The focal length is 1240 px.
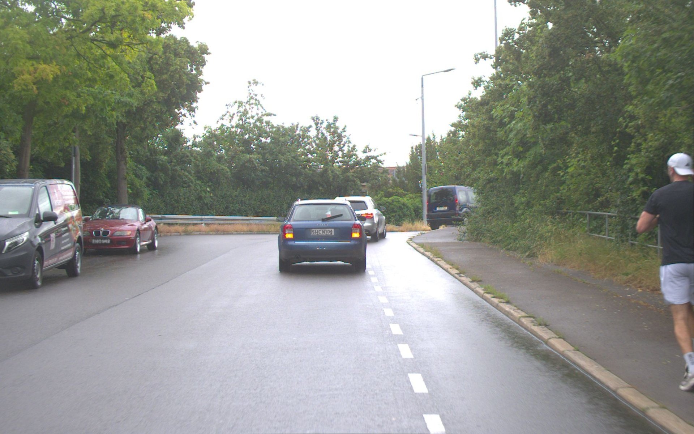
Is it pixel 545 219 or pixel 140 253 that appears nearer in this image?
pixel 545 219

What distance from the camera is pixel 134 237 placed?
31951mm

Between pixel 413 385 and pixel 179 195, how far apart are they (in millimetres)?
44201

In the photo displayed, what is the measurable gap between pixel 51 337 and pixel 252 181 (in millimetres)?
46266

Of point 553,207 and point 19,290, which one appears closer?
point 19,290

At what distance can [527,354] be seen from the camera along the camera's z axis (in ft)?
40.6

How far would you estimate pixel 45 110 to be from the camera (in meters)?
31.9

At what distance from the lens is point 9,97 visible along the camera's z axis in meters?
32.2

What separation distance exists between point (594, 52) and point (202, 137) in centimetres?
3524

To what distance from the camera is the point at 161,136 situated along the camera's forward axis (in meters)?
51.8

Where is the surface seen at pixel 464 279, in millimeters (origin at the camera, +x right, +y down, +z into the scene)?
(2202, 1210, 22732)

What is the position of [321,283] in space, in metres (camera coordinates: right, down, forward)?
(-0.40, 1.22, 21.53)

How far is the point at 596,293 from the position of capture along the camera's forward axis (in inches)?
722

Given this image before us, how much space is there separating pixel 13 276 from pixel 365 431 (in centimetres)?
1338

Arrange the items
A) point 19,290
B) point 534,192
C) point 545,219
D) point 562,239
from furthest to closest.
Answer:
1. point 534,192
2. point 545,219
3. point 562,239
4. point 19,290

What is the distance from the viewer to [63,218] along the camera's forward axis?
70.6ft

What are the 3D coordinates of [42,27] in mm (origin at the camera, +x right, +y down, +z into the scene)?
(-7170, -4357, 29397)

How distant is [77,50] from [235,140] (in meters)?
28.2

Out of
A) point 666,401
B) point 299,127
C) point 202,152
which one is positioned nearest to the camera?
point 666,401

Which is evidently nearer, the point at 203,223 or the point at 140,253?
the point at 140,253

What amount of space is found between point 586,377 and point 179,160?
44406mm

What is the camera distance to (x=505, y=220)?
121ft

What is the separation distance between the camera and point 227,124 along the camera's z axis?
200ft
